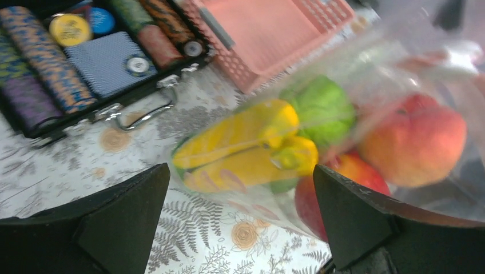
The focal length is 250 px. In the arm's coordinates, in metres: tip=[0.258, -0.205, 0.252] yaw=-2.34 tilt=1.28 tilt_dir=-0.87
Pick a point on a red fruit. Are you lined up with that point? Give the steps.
Red fruit: at (349, 165)
Where the gripper would land if it went straight down: (192, 211)
Error right in the image ≈ 0.092 m
Error up in the image ≈ 0.014 m
Image right, in the arm's axes = (cos(yaw), sin(yaw)) = (cos(-2.34), sin(-2.34)) = (-0.696, -0.718)
Image up, in the arm's axes = (-sin(yaw), cos(yaw)) = (0.718, -0.696)
Move = error right × image right + error up × image up = 0.092 × (-0.696, -0.718) + 0.014 × (0.718, -0.696) = (-0.054, -0.076) m
New position = tip + move = (0.258, -0.205) + (-0.054, -0.076) = (0.204, -0.281) m
Distance to move = √((-0.054)² + (-0.076)²) = 0.093 m
Lined up (within 0.02 m)? 0.093 ≥ 0.02, so no
